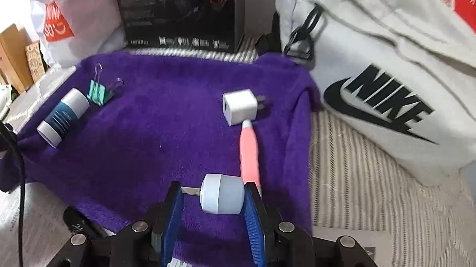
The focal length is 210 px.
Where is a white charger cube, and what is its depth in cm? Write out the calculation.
Location: (239, 105)
Edge pixels: (237, 91), (243, 121)
Span in pixels = √((243 - 237)² + (121 - 91)²) = 31 px
Actual span ≈ 3.1 cm
Distance from the camera = focal length × actual span / span in pixels = 210 × 3.1 / 31 = 21.0 cm
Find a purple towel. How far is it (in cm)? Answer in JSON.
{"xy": [164, 129], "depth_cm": 21.8}
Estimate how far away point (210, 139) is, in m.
0.208
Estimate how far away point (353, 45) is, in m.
0.151
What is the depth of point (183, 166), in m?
0.189
